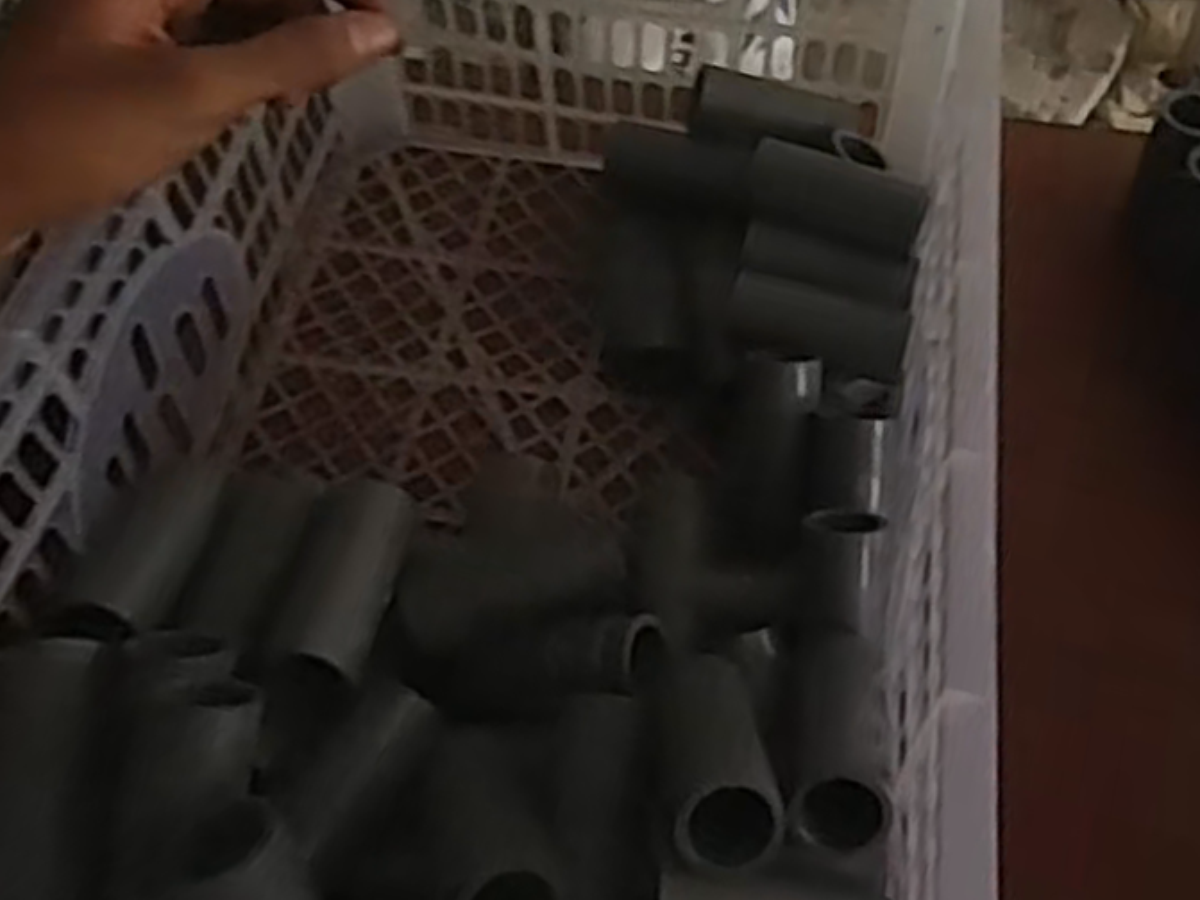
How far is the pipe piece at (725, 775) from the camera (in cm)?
37.7
